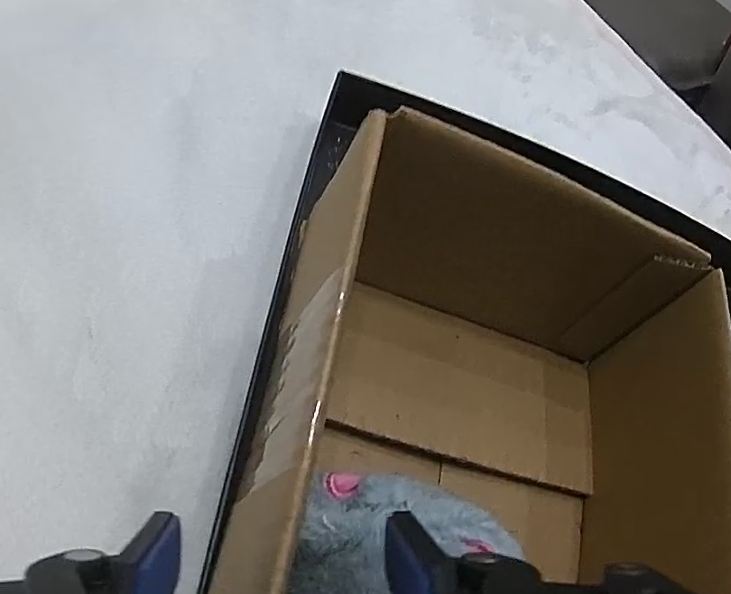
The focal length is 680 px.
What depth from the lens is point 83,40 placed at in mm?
349

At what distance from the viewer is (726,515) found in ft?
0.654

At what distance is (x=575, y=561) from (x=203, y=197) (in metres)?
0.236

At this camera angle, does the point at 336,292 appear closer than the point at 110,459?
Yes

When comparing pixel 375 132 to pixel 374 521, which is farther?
pixel 375 132

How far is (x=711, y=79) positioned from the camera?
0.679 meters

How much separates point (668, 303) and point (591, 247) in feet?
0.165

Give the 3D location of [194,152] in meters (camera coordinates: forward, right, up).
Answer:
(0.322, -0.084, 0.073)

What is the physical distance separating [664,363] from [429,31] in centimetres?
29.4

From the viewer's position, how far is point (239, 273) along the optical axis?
29.0cm

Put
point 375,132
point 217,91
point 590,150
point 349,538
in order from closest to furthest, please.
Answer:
point 349,538, point 375,132, point 217,91, point 590,150

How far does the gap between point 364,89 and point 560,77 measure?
0.680 feet

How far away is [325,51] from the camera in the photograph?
40.0 cm

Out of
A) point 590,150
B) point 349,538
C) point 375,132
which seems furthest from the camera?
point 590,150

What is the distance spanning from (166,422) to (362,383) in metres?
0.079

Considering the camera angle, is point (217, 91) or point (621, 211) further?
point (217, 91)

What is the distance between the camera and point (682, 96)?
639 mm

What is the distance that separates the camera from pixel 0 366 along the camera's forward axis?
0.233m

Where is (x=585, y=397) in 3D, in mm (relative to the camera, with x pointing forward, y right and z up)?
(305, 106, -46)

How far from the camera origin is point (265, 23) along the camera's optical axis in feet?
1.317

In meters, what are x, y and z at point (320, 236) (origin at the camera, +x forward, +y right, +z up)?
(0.221, -0.015, 0.020)

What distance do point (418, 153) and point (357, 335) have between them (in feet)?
0.275

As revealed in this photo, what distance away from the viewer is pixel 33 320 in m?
0.248
